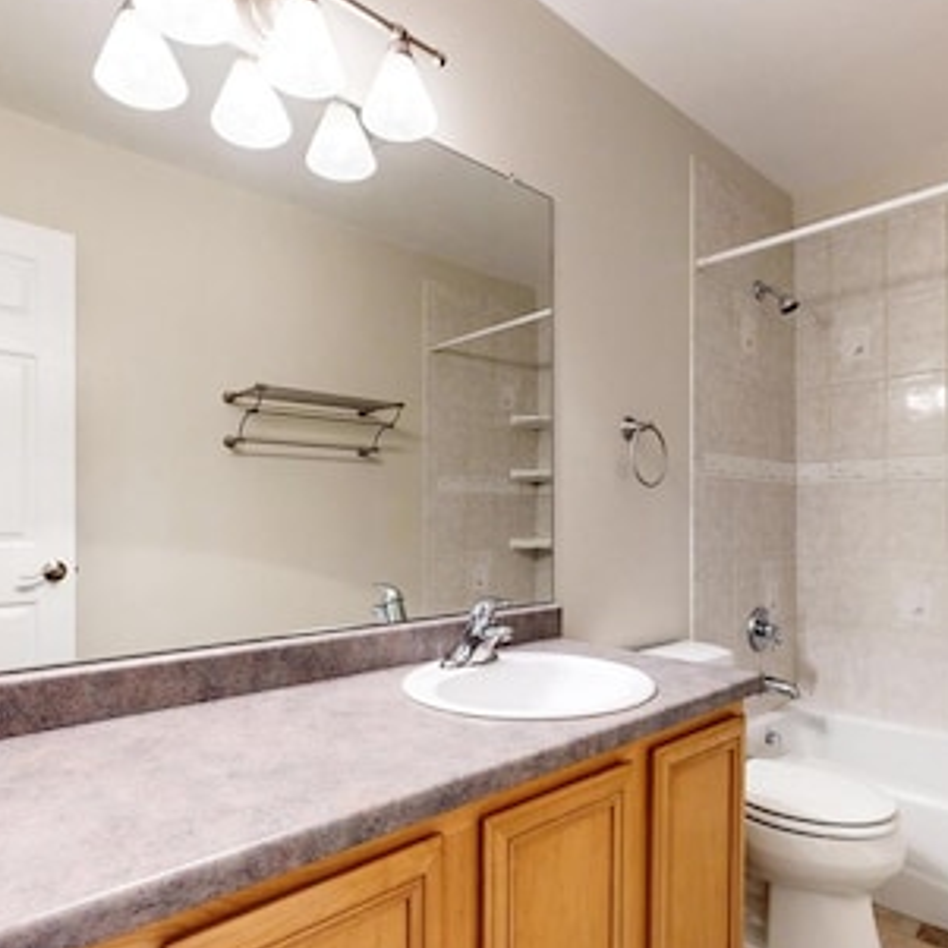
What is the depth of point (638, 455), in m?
2.100
